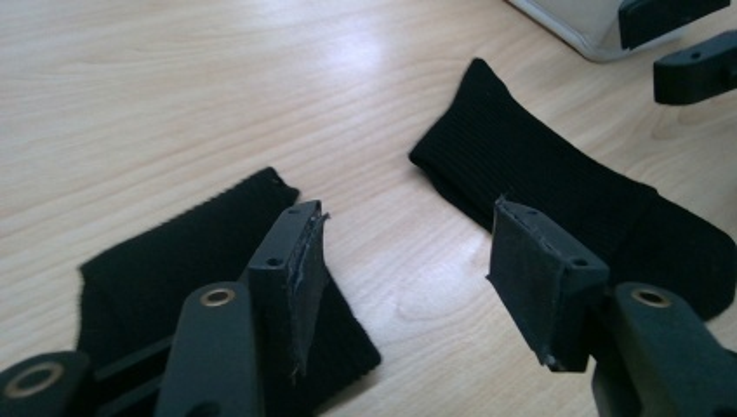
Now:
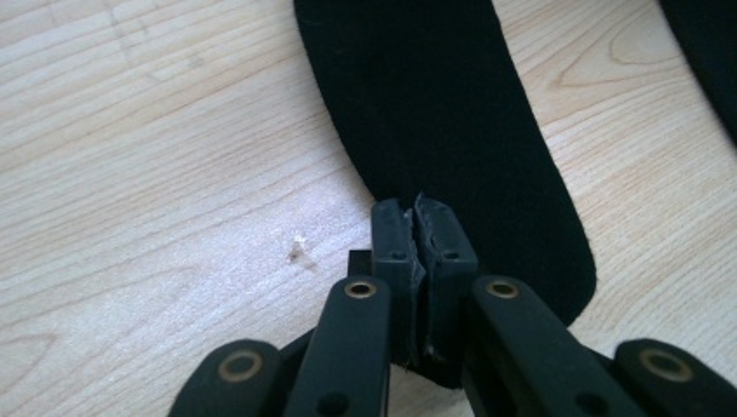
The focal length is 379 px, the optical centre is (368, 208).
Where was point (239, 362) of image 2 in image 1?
on the gripper
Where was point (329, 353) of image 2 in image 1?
on the gripper
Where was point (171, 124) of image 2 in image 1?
out of view
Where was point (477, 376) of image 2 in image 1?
on the gripper
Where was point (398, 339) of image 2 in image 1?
on the gripper
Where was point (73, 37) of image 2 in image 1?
out of view
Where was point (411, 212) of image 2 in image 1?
on the gripper
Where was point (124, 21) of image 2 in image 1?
out of view
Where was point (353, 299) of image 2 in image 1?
on the gripper
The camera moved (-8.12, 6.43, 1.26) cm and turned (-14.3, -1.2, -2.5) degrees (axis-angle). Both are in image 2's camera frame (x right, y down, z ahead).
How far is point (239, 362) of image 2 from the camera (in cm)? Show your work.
In image 1: it moves with the camera, so can't triangulate
Depth by eye: about 5.7 cm
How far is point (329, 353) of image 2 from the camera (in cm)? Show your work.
In image 1: it moves with the camera, so can't triangulate
Depth by eye: about 5.6 cm
